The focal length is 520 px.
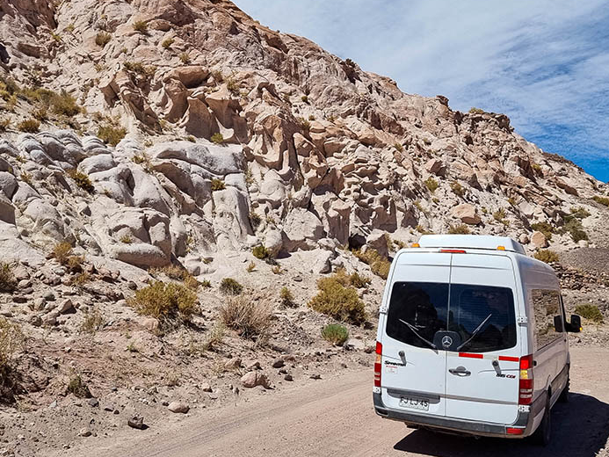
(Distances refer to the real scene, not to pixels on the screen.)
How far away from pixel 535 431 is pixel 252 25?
3483 centimetres

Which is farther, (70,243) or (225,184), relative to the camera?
(225,184)

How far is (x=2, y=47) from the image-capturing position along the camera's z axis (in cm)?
2357

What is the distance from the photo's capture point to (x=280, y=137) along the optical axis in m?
25.6

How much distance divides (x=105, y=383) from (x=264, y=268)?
36.3ft

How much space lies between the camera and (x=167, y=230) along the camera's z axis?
17.8m

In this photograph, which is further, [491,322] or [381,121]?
[381,121]

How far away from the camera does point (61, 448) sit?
22.8 ft

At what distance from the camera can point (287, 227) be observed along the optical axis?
22.9 m

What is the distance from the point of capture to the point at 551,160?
5717 cm

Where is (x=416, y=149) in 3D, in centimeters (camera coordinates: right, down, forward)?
(825, -589, 3879)

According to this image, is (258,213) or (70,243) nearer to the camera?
(70,243)

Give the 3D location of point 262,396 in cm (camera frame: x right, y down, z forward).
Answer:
(-81, 318, 1018)

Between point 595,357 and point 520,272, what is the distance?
1159 cm

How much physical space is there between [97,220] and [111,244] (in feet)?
4.17

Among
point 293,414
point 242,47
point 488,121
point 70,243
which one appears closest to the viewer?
point 293,414

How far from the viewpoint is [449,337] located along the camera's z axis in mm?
6980

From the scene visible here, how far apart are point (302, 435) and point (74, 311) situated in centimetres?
601

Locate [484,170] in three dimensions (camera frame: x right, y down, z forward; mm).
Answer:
(14480, -4781, 42474)

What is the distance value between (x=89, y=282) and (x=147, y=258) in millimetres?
3291

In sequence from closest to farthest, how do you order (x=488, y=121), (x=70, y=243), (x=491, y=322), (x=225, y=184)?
1. (x=491, y=322)
2. (x=70, y=243)
3. (x=225, y=184)
4. (x=488, y=121)

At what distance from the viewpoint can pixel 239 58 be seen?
31813mm

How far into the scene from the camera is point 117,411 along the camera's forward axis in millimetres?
8216
